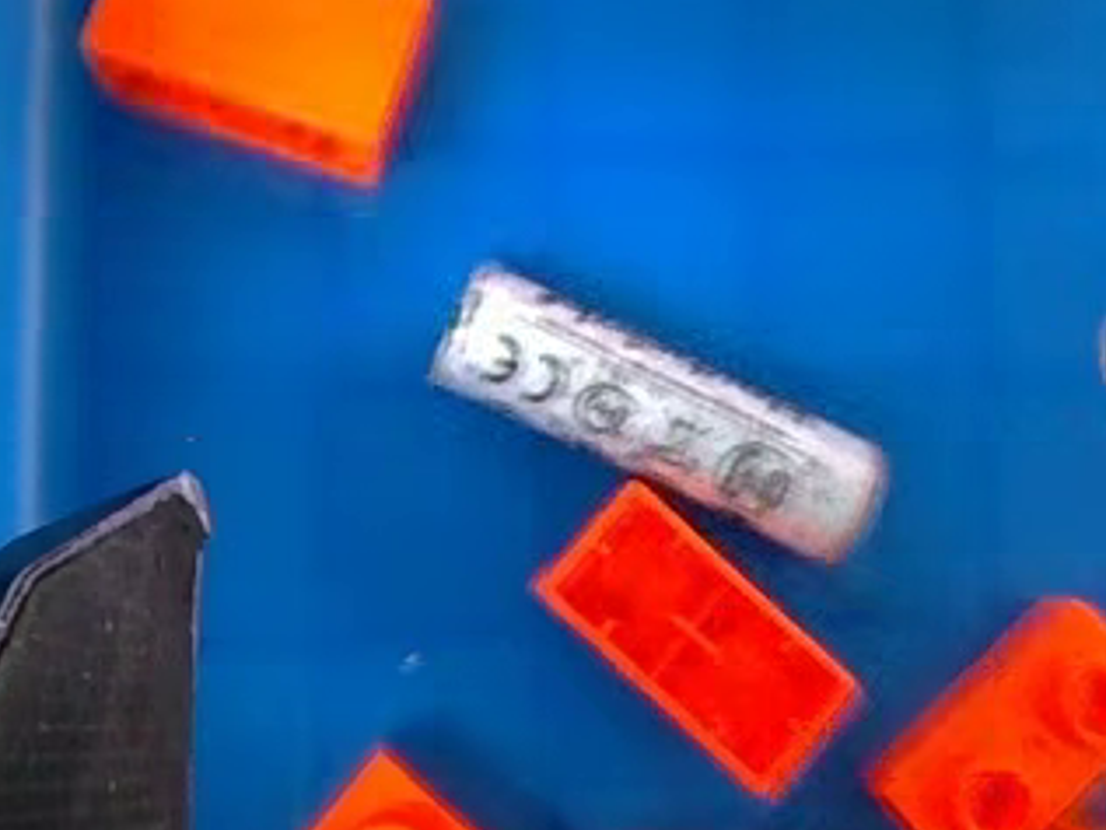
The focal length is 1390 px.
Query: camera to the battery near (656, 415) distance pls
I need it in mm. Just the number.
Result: 143
